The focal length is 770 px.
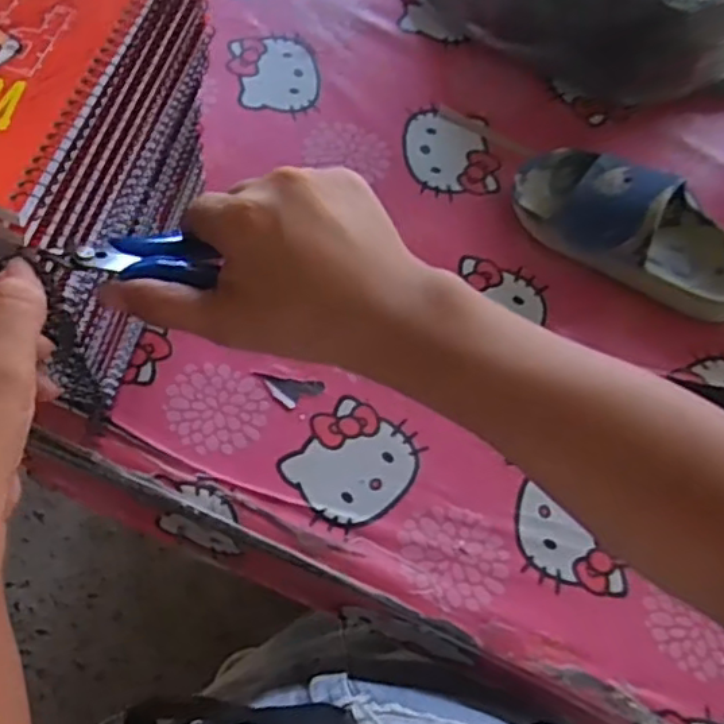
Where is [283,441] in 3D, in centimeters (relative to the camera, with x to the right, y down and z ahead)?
(-5.4, 5.2, 49.4)

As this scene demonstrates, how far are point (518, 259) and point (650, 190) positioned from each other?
94 millimetres

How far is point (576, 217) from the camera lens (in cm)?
56.4

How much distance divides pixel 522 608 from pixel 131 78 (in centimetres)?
36.7

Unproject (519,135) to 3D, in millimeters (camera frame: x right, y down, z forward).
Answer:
(119, -180, 633)

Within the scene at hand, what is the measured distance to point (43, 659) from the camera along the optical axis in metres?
1.172

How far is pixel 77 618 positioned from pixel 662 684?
994 mm

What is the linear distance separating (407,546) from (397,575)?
0.062ft

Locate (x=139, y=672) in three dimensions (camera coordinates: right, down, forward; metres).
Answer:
(-0.369, 0.507, 1.216)

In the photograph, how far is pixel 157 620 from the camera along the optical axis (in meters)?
1.252

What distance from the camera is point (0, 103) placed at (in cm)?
28.8

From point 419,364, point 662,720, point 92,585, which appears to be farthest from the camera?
point 92,585

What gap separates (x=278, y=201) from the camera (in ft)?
0.944

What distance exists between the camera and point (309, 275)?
0.292 m

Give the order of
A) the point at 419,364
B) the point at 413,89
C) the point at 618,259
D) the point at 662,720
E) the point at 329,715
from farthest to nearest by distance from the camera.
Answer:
the point at 413,89 → the point at 618,259 → the point at 662,720 → the point at 329,715 → the point at 419,364

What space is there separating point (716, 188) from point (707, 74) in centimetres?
9.4

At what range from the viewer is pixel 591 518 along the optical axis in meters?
0.333

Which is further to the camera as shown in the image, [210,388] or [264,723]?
[210,388]

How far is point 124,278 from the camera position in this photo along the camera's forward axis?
11.87 inches

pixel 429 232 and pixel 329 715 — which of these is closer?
pixel 329 715

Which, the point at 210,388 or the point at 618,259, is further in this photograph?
the point at 618,259

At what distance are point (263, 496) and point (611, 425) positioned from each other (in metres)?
0.233

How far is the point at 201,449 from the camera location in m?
0.481
